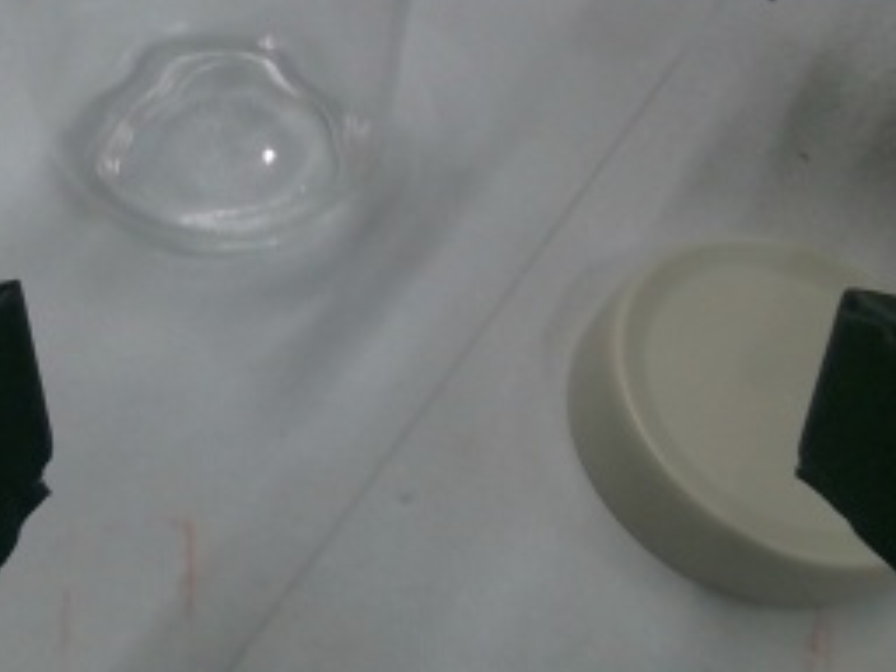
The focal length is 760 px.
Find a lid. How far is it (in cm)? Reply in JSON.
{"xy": [729, 421], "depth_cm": 15.4}
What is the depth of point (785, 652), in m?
0.151
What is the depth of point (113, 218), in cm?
18.6
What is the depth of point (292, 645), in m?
0.142
